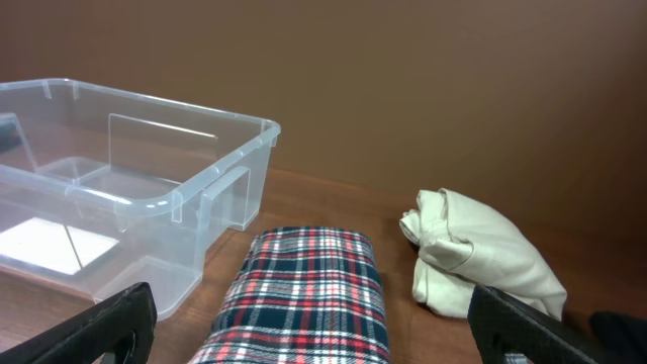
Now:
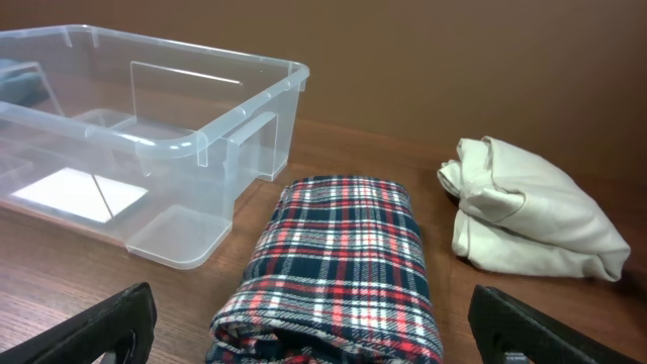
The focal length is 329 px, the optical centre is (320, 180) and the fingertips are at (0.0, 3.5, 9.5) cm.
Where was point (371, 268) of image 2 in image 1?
[333, 317]
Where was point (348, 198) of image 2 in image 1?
[314, 249]
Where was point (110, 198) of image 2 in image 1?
[81, 250]
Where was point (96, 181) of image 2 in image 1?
[69, 233]
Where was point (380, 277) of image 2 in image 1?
[341, 326]
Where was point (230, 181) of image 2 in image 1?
[203, 231]
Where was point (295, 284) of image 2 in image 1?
[261, 335]
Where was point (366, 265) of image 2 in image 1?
[328, 314]
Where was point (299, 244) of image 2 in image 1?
[267, 294]
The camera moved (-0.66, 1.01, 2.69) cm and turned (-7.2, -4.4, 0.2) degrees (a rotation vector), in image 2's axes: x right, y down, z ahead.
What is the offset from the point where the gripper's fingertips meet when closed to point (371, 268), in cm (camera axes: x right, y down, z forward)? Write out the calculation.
Same point in image 1: (333, 317)
Lens distortion: small
With the camera's turn undone = (333, 317) rotated by (7.2, 4.4, -0.2) degrees = (358, 271)
Shift in x = 358 - 371 = -13 px
Pixels from centre = 358 - 320 = 38 px
Depth = (focal length * move right - pixels from centre * move ahead) / shift = (329 * (-0.66) - 38 * 2.69) / (-13) = (-217.14 - 102.22) / (-13) = -319.36 / (-13) = 24.6 cm
Right of the camera = (x - centre x) * depth / focal length = (371 - 320) * 24.6 / 329 = 3.8 cm
Down from the camera = (y - centre y) * depth / focal length = (268 - 180) * 24.6 / 329 = 6.6 cm
From the fingertips = (right, down, depth) - fingertips = (3.8, 6.6, 24.6) - (0.0, 3.5, 9.5) = (3.8, 3.1, 15.1) cm
Between the fingers? no
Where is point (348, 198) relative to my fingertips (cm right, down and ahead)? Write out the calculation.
Same point in image 1: (314, 249)
Lens distortion: small
With the camera's turn undone = (314, 249) rotated by (7.2, 4.4, -0.2) degrees = (339, 207)
Shift in x = 339 - 348 = -9 px, too small to triangulate
Depth: about 31.9 cm
Right of the camera = (x - centre x) * depth / focal length = (348 - 320) * 31.9 / 329 = 2.7 cm
Down from the camera = (y - centre y) * depth / focal length = (198 - 180) * 31.9 / 329 = 1.7 cm
From the fingertips = (right, down, depth) - fingertips = (2.7, 1.7, 31.9) - (0.0, 3.5, 9.5) = (2.7, -1.8, 22.4) cm
Between the fingers? no
